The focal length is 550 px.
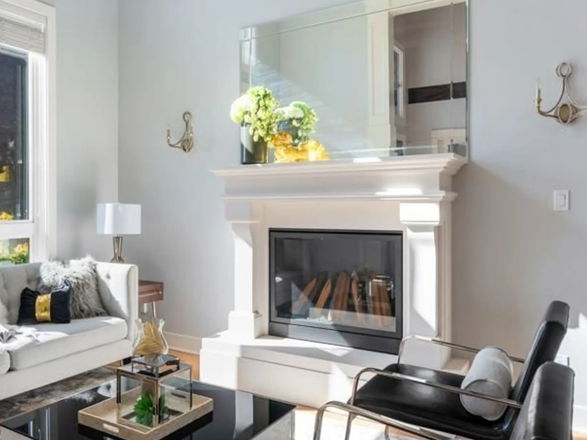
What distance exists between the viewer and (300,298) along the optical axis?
13.0 feet

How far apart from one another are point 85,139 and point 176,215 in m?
1.05

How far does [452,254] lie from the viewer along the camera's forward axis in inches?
144

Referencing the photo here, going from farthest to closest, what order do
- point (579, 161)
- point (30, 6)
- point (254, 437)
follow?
point (30, 6) → point (579, 161) → point (254, 437)

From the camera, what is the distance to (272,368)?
11.8 ft

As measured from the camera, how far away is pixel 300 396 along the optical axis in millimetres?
3527

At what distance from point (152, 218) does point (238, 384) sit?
171 cm

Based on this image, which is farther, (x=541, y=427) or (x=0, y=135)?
(x=0, y=135)

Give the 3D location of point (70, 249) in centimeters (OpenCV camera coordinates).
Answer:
(-190, 25, 439)

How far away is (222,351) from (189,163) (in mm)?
1607

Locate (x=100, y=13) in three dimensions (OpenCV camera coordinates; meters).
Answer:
(-1.75, -1.86, 4.67)

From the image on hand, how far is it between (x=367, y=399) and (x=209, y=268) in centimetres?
219

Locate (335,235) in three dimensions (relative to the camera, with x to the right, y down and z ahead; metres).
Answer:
(0.25, 0.10, 3.82)

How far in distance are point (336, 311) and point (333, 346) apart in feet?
0.79

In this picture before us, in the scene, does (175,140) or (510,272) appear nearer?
(510,272)

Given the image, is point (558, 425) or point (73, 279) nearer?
point (558, 425)

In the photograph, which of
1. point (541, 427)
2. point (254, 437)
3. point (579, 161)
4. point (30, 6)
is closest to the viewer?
point (541, 427)

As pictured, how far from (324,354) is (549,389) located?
2.28m

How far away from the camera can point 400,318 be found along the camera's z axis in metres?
3.61

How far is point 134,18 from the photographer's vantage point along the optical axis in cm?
477

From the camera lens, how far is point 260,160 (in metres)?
4.08

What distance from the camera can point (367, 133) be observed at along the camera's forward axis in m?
3.84

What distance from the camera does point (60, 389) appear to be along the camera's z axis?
3353 millimetres
